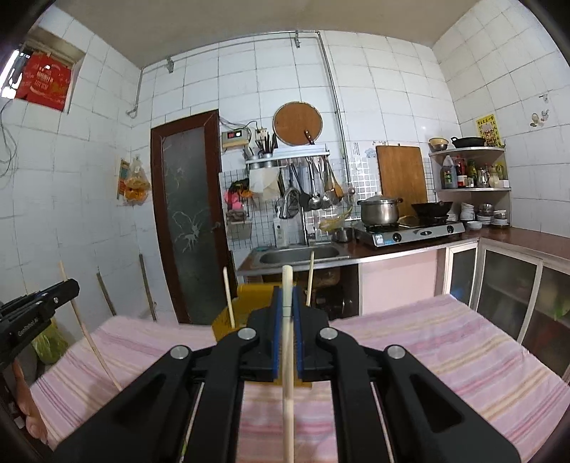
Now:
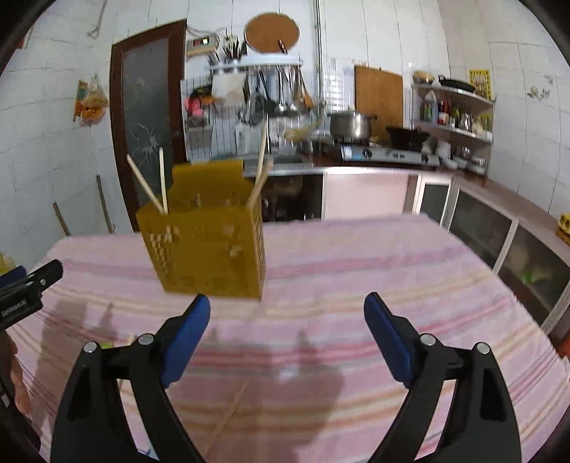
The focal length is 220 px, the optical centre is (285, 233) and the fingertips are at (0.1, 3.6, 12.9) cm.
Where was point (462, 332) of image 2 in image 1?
[474, 393]
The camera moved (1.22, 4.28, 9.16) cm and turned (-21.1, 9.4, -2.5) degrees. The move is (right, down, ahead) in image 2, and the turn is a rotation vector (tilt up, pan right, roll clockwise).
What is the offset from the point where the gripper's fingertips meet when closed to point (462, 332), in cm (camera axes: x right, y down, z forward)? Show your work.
In image 1: (474, 393)
Lens distortion: too large to triangulate
Depth by eye: about 18.9 cm
Right of the camera: about 22.4 cm
Down from the camera: about 12.5 cm
Offset = (right, down, depth) - fingertips = (22.4, 12.5, 18.9) - (0.1, 3.6, 12.9) = (22.3, 8.9, 6.0) cm
Between the fingers? no
